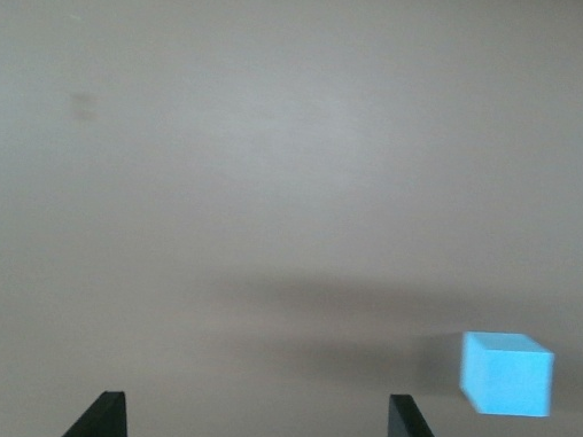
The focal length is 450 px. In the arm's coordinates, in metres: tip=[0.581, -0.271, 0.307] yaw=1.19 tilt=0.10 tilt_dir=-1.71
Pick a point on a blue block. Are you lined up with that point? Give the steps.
Blue block: at (506, 366)
Spot straight below the gripper: (306, 260)
Offset right in the image ≈ 0.188 m
Offset up in the image ≈ -0.093 m
Image right, in the arm's axes = (cos(yaw), sin(yaw)) = (cos(1.19), sin(1.19)) = (0.372, 0.928)
Image up, in the arm's axes = (-sin(yaw), cos(yaw)) = (-0.928, 0.372)
Move = offset right × image right + offset up × image up = 0.188 × (0.372, 0.928) + (-0.093) × (-0.928, 0.372) = (0.156, 0.140) m
New position = tip + move = (0.581, -0.271) + (0.156, 0.140) = (0.737, -0.131) m
Distance to move = √(0.156² + 0.140²) = 0.210 m
Lined up (within 0.02 m)? 0.210 ≥ 0.02, so no
